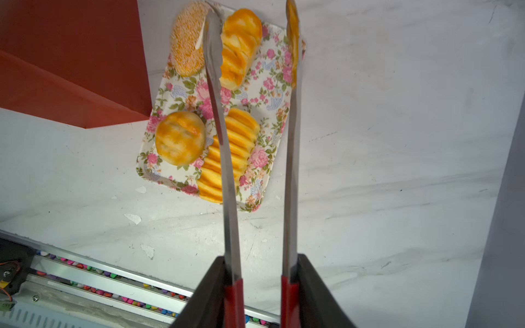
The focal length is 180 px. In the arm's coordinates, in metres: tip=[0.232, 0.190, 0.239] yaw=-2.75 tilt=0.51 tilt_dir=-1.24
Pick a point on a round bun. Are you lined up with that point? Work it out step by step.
Round bun: at (179, 134)
Where the gripper would land: (256, 198)
Gap right in the image ≈ -0.114 m
Gap up in the image ≈ 0.094 m
Image right, in the arm's axes = (cos(yaw), sin(yaw)) = (cos(-2.75), sin(-2.75)) = (-0.924, -0.382)
Image up, in the arm's axes = (-sin(yaw), cos(yaw)) = (0.382, -0.924)
Move = gap right * image right + gap up * image up = -0.114 * (-0.924, -0.382) + 0.094 * (0.382, -0.924) = (0.141, -0.043) m
Target = tip + move = (0.232, 0.190) + (0.141, -0.043) = (0.373, 0.147) m
Length of the move = sqrt(0.141^2 + (-0.043)^2) = 0.147 m
Lined up (within 0.02 m)? 0.147 >= 0.02, so no
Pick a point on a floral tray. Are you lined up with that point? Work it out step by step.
Floral tray: at (261, 96)
Where the gripper would land: (256, 198)
Gap right in the image ≈ 0.008 m
Gap up in the image ≈ 0.166 m
Image right, in the arm's axes = (cos(yaw), sin(yaw)) = (cos(-2.75), sin(-2.75)) = (-0.924, -0.382)
Image up, in the arm's axes = (-sin(yaw), cos(yaw)) = (0.382, -0.924)
Move = gap right * image right + gap up * image up = 0.008 * (-0.924, -0.382) + 0.166 * (0.382, -0.924) = (0.056, -0.156) m
Target = tip + move = (0.232, 0.190) + (0.056, -0.156) = (0.288, 0.034) m
Length of the move = sqrt(0.056^2 + (-0.156)^2) = 0.166 m
Lined up (within 0.02 m)? 0.166 >= 0.02, so no
